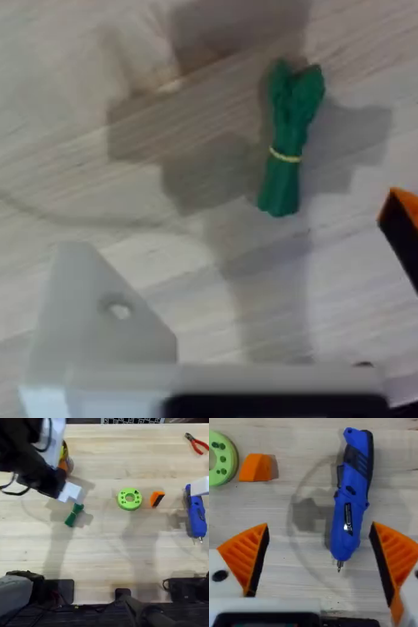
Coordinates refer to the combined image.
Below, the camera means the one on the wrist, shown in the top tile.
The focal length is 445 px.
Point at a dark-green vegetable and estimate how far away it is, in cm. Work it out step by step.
Position in the image: (290, 141)
Endpoints: (286, 215), (296, 70)
Span in pixels = √((296 − 286)² + (215 − 70)²) = 145 px
Actual span ≈ 9.0 cm
Depth = focal length × actual span / span in pixels = 445 × 9.0 / 145 = 27.6 cm
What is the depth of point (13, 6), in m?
0.266
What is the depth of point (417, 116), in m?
0.287
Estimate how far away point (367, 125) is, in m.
0.290
